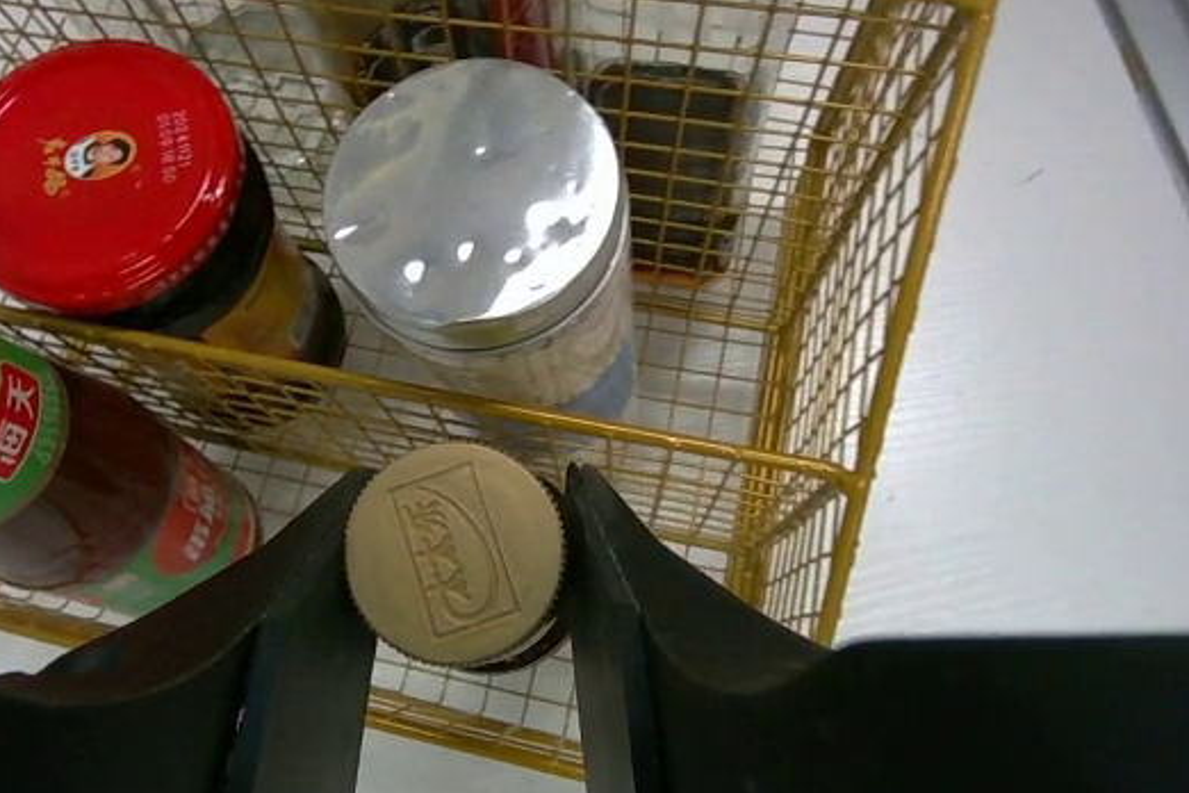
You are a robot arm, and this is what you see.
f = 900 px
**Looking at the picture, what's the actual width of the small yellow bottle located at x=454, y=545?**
27mm

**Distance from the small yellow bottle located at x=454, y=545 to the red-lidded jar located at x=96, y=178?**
136mm

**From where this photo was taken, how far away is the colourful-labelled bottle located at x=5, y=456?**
171mm

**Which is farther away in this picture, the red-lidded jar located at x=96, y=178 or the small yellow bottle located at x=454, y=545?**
the red-lidded jar

